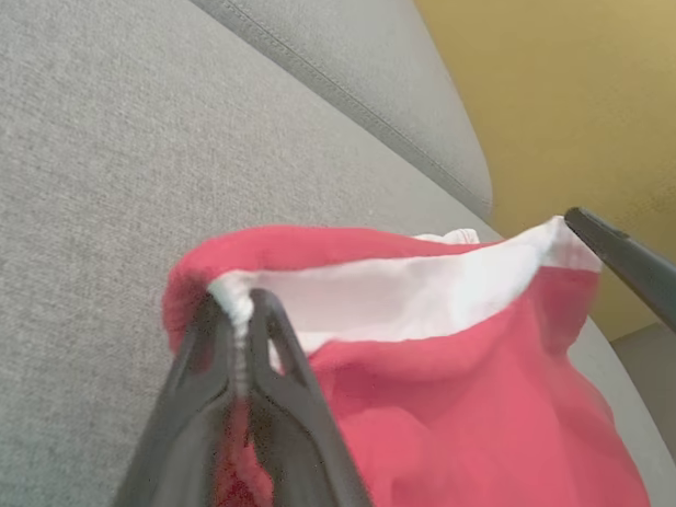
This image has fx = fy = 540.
Range to the point at 491,210? I need it in m.
0.781 m

Give me the range from the camera to the yellow cushion at 587,43. I need it in m.
0.847 m

Range to the point at 133,240? I need it in m.
0.156 m

What is the depth separation between the point at 18,356 and the point at 674,366, the farther of the two? I need it in m.
0.775 m

Give the depth of the point at 77,111 relative to the camera. I need it in m.
0.168 m

Please compare the point at 657,119 and the point at 64,158 and say which is nearer to the camera.
the point at 64,158

